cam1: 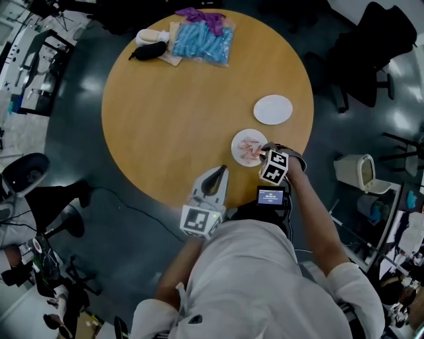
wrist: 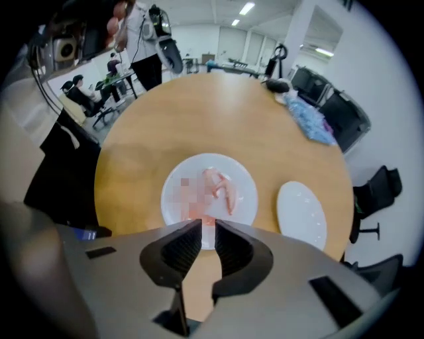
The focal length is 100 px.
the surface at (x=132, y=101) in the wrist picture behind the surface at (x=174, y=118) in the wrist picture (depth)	134.5 cm
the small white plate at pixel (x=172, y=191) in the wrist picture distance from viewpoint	14.9 cm
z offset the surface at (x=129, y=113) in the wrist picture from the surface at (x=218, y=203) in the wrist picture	10.2 cm
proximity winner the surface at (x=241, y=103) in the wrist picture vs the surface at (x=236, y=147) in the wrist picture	The surface at (x=236, y=147) in the wrist picture
